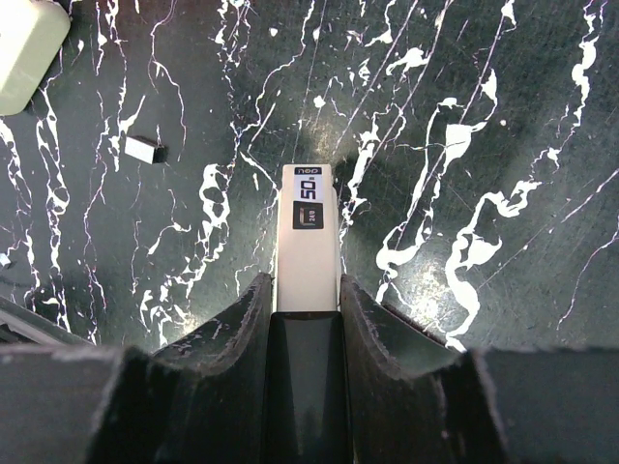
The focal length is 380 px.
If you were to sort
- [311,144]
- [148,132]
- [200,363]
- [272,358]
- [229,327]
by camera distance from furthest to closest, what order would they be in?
[148,132] > [311,144] > [272,358] > [229,327] > [200,363]

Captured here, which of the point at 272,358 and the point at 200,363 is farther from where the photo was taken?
the point at 272,358

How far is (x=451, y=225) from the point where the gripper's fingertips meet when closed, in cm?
10.3

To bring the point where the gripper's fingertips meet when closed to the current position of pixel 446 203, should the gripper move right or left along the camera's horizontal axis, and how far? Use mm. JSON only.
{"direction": "right", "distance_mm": 75}

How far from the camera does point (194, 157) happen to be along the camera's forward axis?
26.0cm

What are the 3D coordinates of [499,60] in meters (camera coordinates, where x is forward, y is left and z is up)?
(0.183, -0.091, 0.086)

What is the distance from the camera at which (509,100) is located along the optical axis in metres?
0.185

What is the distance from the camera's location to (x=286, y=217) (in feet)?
0.523

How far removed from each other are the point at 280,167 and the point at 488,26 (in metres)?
0.133

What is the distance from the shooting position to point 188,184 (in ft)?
0.878

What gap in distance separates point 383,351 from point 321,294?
64 millimetres

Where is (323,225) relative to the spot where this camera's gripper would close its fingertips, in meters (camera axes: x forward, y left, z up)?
(0.008, -0.006, 0.024)

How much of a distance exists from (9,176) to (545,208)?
16.54 inches

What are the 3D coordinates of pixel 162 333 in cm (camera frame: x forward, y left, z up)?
(31.7, 12.7, -8.1)

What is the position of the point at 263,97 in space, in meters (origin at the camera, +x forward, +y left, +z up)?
(0.231, 0.030, 0.085)

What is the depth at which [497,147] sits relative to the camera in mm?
193

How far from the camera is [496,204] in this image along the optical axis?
199 millimetres

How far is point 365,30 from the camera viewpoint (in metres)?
0.201

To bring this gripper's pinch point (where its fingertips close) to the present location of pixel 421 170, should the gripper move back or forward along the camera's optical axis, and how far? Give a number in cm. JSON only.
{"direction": "forward", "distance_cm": 6.0}

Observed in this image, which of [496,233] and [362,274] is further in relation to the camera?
[362,274]

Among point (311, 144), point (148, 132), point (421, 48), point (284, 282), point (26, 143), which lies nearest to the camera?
point (284, 282)

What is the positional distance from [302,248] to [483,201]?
0.363 feet

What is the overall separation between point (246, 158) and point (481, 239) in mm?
151

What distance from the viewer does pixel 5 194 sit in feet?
1.133

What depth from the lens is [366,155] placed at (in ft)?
0.714

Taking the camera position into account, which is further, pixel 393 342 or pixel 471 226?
pixel 471 226

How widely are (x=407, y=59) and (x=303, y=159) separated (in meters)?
0.080
